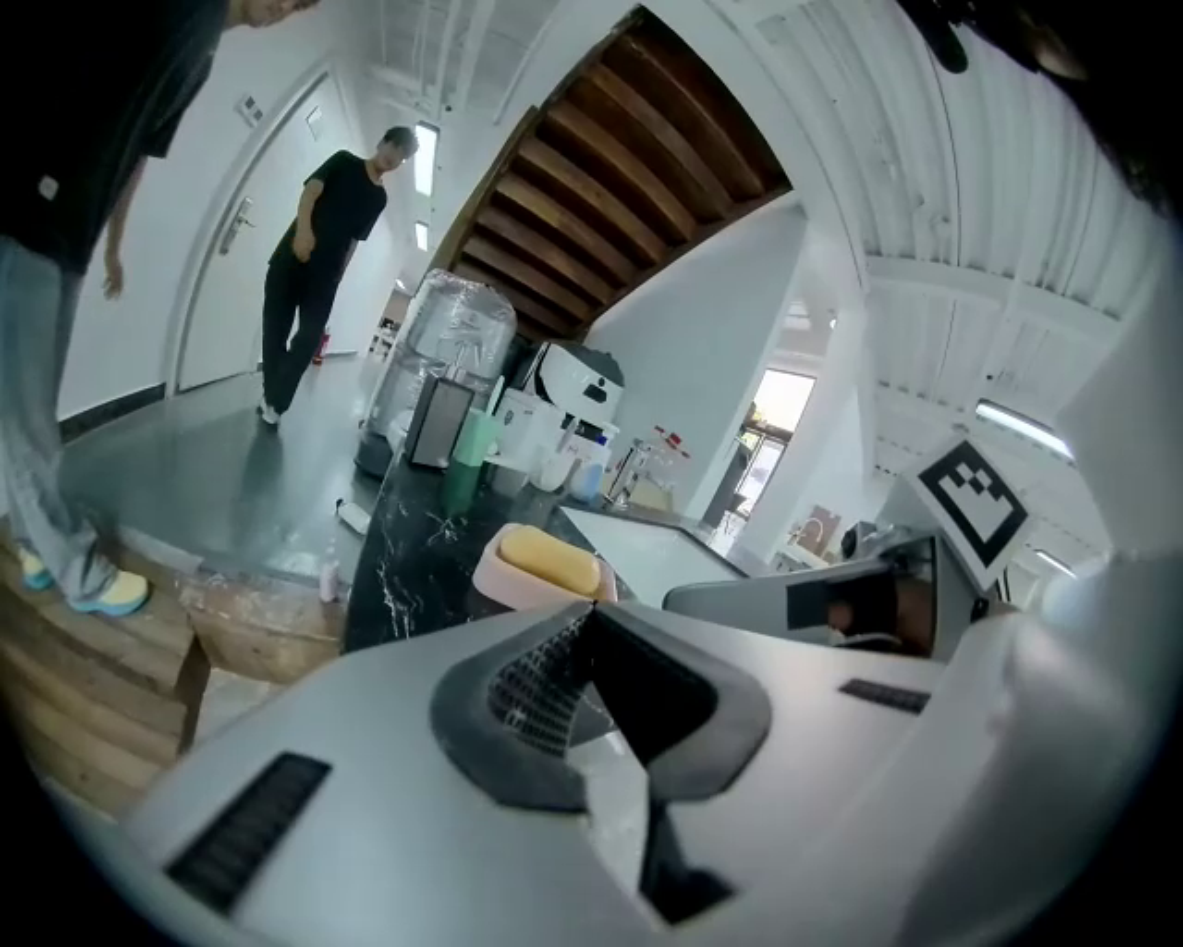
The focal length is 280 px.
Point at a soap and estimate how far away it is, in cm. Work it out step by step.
Position in the image: (527, 548)
Endpoints: (505, 538), (599, 581)
Size in the image = √((599 - 505)² + (581 - 538)²) = 103 px
Real size ≈ 9.0 cm
Distance = focal length · real size / size in the image = 280 · 9.0 / 103 = 24.5 cm
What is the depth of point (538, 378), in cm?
154.8
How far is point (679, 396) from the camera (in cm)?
145.7
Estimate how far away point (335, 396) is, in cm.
179.9
